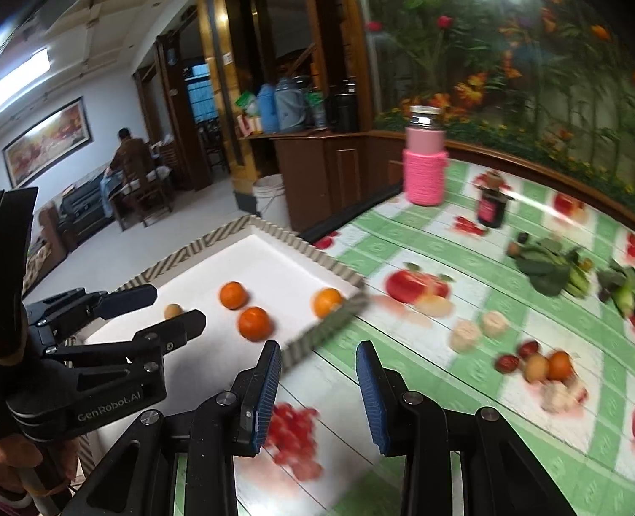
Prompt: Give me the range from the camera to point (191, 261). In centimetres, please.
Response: That's 34 cm.

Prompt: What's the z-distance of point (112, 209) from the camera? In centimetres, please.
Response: 258 cm from the camera.

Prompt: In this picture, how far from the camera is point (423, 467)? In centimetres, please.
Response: 4 cm.

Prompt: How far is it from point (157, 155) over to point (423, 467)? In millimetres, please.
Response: Approximately 4061 mm.

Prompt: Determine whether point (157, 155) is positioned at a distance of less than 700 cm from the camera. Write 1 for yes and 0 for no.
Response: 1

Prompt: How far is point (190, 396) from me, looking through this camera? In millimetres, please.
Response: I'd say 190 mm.

